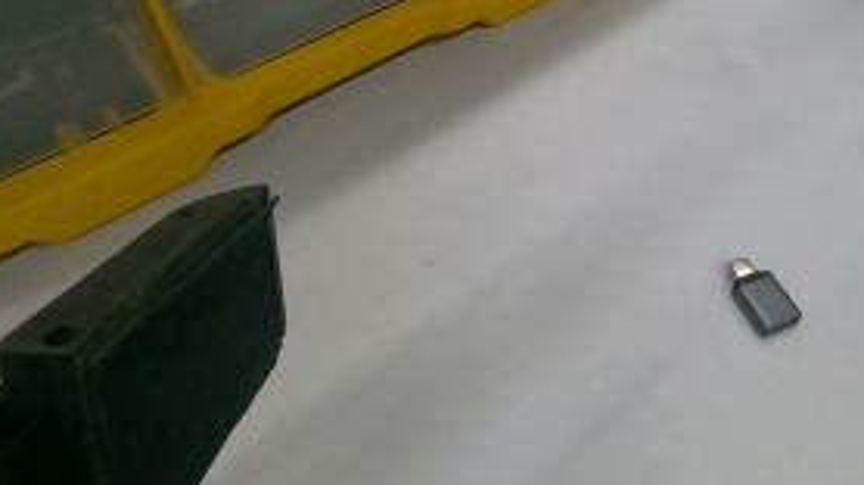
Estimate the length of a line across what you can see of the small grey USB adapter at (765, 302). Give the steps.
Real size ~ 2.6 cm
Opposite edges: (738, 262), (783, 329)
Size in the image = sqrt((783 - 738)**2 + (329 - 262)**2) = 81 px
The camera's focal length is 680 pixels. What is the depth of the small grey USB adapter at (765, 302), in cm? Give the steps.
Distance from the camera = focal length * real size / size in the image = 680 * 2.6 / 81 = 21.8 cm
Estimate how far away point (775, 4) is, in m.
0.333
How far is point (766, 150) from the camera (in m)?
0.265
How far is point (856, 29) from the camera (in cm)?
32.1
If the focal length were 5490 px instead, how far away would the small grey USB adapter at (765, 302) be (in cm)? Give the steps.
Distance from the camera = focal length * real size / size in the image = 5490 * 2.6 / 81 = 176.2 cm
